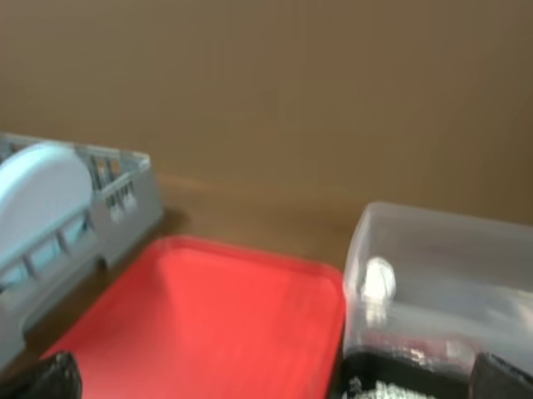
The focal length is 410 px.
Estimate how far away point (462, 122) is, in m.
0.607
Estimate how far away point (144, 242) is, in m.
0.635
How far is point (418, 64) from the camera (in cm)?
58.1
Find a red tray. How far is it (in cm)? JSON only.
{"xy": [201, 343], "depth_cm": 46.6}
